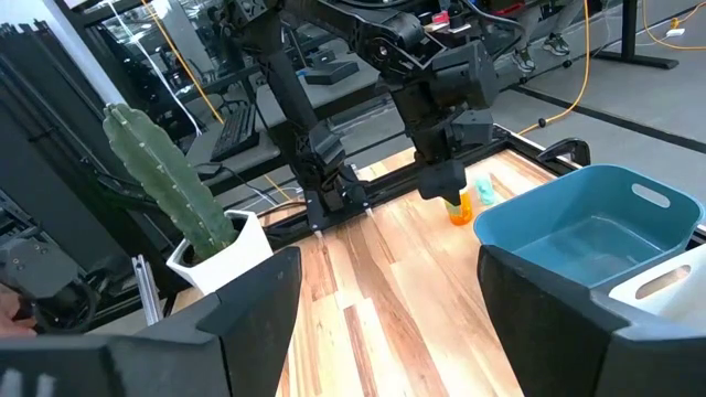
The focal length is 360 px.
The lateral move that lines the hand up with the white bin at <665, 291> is 274 mm right.
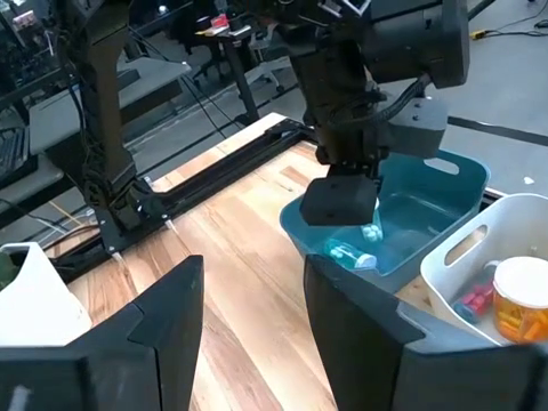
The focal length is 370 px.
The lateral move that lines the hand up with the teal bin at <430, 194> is 249 mm right.
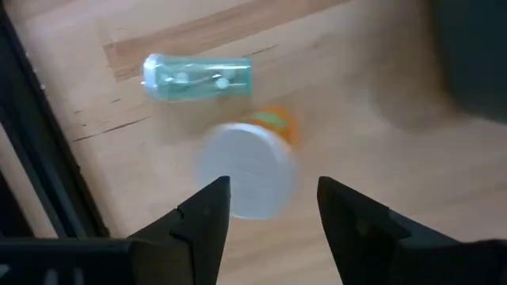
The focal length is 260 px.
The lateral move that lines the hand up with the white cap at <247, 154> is 14 mm left.
